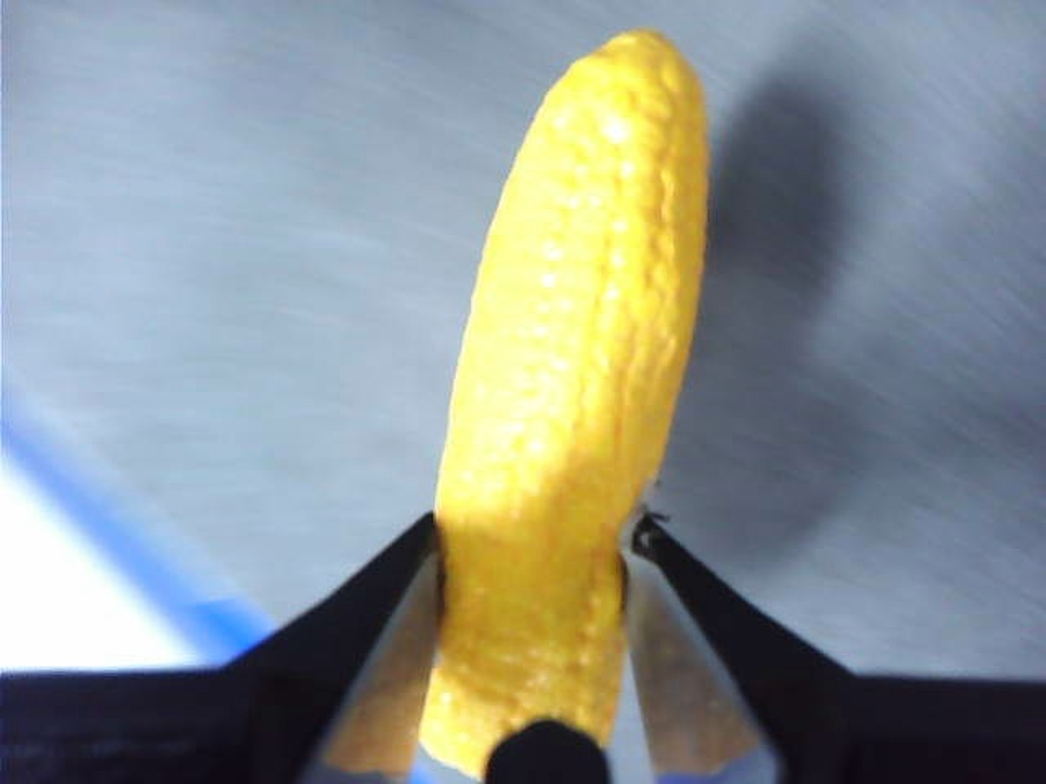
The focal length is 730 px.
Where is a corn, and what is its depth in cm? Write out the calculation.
Pixel: (572, 394)
Edge pixels: (453, 382), (669, 426)
Span in pixels = √((669 − 453)² + (426 − 382)²) = 220 px
Actual span ≈ 3.5 cm
Distance from the camera = focal length × actual span ÷ span in pixels = 730 × 3.5 ÷ 220 = 11.6 cm
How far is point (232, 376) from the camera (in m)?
0.24
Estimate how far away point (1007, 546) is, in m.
0.18
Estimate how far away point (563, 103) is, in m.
0.11
